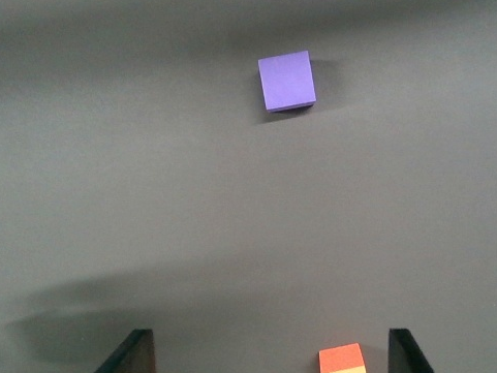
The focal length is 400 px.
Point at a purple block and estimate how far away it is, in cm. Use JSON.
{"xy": [285, 75], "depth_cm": 47.4}
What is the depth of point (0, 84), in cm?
54.3
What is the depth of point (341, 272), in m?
0.575
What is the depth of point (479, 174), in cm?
54.8
